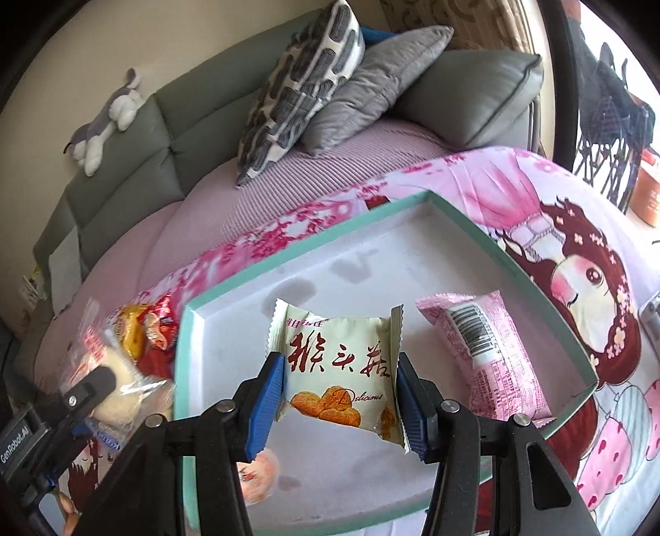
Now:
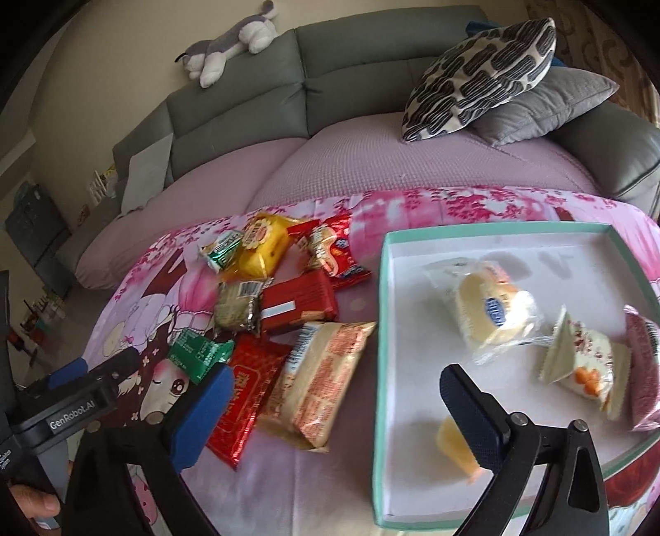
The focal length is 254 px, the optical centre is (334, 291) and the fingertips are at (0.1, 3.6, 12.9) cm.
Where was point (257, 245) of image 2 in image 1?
[122, 338]
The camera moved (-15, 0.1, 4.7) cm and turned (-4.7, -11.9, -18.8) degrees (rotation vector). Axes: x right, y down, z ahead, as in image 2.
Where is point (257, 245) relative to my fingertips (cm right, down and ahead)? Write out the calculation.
Match in image 1: (122, 338)
Lens distortion: too large to triangulate
Depth by eye ~ 26.0 cm
Right of the camera ~ -8.2 cm
Down from the camera ~ -4.8 cm
From the fingertips = (right, down, depth) - fingertips = (-8.2, -4.8, 26.0) - (0.1, 3.6, 12.9) = (-8.3, -8.4, 13.1) cm
Would the fingertips close on that exact spot? no
